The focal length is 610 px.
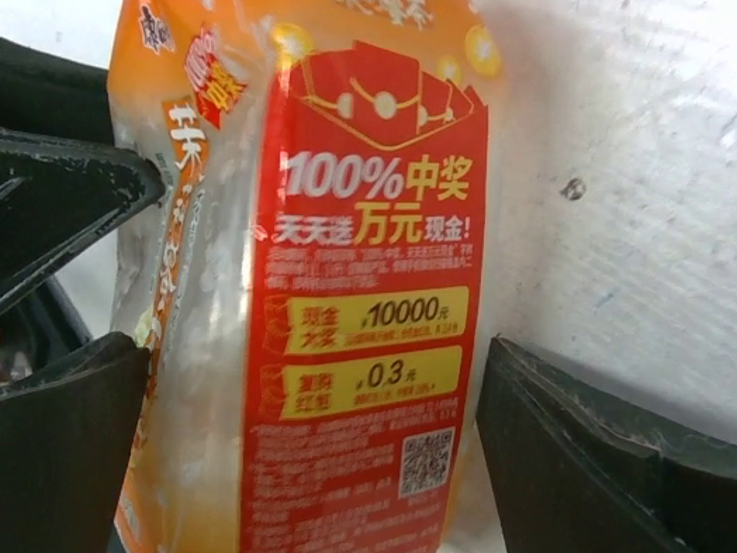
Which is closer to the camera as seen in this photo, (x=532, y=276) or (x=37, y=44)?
(x=532, y=276)

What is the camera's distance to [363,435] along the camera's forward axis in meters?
0.117

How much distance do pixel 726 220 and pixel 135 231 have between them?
0.134 m

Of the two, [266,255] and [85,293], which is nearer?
[266,255]

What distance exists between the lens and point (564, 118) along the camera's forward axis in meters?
0.142

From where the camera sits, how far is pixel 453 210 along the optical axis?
0.118 metres

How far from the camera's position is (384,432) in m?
0.119

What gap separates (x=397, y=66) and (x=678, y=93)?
2.32 inches

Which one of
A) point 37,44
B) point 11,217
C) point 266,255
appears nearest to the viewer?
point 266,255

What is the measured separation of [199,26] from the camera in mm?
111

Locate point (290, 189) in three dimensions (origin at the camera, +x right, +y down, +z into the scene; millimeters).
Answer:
(-13, -14, 101)

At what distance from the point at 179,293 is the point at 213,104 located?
37 millimetres

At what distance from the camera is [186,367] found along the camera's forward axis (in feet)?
0.372

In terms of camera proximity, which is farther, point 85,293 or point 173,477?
point 85,293

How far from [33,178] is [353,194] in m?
0.096

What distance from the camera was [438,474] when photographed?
0.128 meters

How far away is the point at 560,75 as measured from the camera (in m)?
0.142

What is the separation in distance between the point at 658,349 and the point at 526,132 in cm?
5.7

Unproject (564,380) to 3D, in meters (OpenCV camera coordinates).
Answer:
(0.035, 0.019, 0.113)

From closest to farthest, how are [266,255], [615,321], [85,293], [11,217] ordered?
[266,255], [615,321], [11,217], [85,293]

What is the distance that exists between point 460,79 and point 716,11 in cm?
5.1

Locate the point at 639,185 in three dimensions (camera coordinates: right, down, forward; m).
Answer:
(0.056, -0.019, 0.131)

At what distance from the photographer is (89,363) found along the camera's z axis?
11.4 cm
